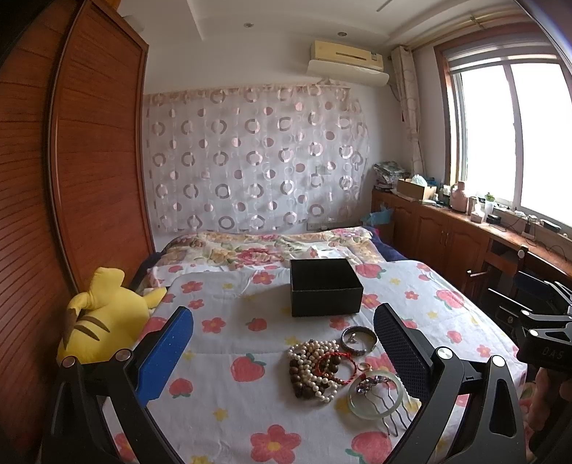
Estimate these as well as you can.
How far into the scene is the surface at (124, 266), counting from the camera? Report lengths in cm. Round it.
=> 90 centimeters
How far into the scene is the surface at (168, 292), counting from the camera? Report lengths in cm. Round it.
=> 45 centimeters
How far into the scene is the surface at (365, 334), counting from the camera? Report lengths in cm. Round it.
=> 33 centimeters
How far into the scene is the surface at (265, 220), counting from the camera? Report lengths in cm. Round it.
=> 229 centimeters
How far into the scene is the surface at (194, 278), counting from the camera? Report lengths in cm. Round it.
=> 51 centimeters
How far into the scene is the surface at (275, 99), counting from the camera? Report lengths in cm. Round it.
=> 193 centimeters
